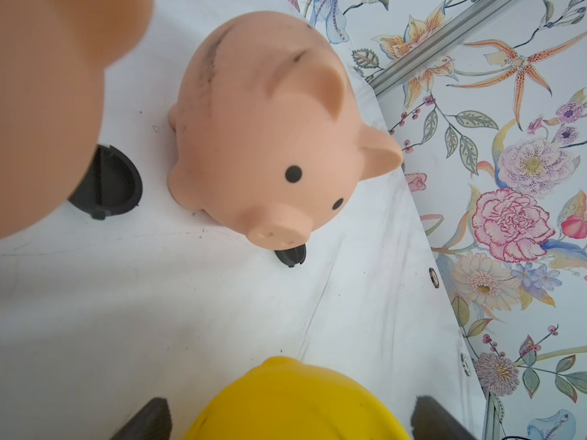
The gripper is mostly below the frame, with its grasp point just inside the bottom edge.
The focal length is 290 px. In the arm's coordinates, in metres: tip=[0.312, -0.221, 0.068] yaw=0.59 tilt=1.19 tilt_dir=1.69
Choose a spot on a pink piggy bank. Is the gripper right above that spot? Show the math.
Pink piggy bank: at (280, 147)
Going straight down, the gripper lands at: (184, 418)
Gap right in the picture ≈ -0.018 m (measured in the arm's xy plane; from this camera angle, the point appears right of the landing spot)
Gap up in the picture ≈ 0.093 m
Picture right, in the arm's axes = (cos(yaw), sin(yaw)) = (cos(0.59), sin(0.59)) = (0.831, 0.556)
Picture up, in the arm's axes = (-sin(yaw), cos(yaw)) = (-0.556, 0.831)
Move = gap right * picture right + gap up * picture up = -0.018 * (0.831, 0.556) + 0.093 * (-0.556, 0.831) = (-0.067, 0.067) m
Target = tip + move = (0.312, -0.221) + (-0.067, 0.067) = (0.245, -0.154) m
Length of the move = sqrt((-0.067)^2 + 0.067^2) = 0.095 m
Lined up (within 0.02 m)? 0.095 >= 0.02, so no
